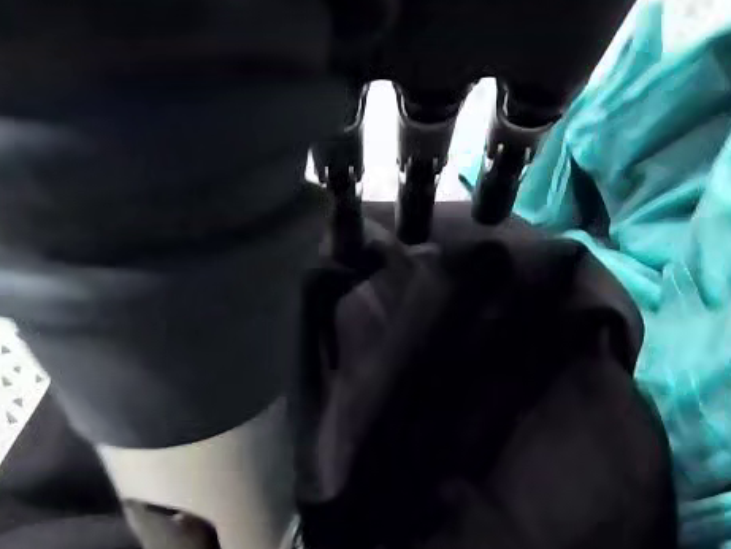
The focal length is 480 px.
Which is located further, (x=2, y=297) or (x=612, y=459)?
(x=612, y=459)

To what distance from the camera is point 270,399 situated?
0.210 feet

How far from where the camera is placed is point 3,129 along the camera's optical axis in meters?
0.04

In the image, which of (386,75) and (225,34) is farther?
(386,75)

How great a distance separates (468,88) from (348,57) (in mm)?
37

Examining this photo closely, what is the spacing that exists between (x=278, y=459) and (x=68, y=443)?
3.20 inches

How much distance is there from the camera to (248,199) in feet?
0.17

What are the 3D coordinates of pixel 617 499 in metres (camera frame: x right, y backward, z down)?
(0.053, -0.094, 0.047)

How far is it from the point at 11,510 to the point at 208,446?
9.2 centimetres

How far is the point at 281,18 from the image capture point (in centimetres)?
4.4

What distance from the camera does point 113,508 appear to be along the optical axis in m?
0.12

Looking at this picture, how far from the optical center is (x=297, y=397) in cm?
11.6

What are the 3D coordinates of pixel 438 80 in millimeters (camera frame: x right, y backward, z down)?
(10, -69, -27)

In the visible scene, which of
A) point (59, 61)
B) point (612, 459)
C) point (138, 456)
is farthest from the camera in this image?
point (612, 459)

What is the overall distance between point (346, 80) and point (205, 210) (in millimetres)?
21

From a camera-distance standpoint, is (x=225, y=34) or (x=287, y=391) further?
(x=287, y=391)

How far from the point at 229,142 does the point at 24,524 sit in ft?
0.39

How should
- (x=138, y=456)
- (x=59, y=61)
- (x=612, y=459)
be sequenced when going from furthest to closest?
(x=612, y=459)
(x=138, y=456)
(x=59, y=61)

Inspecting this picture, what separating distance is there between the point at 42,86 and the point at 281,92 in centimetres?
1.9

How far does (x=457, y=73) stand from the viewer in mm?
68

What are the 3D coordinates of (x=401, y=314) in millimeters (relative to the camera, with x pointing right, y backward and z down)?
(10, -126, 11)

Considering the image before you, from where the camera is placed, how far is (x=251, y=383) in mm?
61

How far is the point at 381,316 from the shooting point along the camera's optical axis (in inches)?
4.99
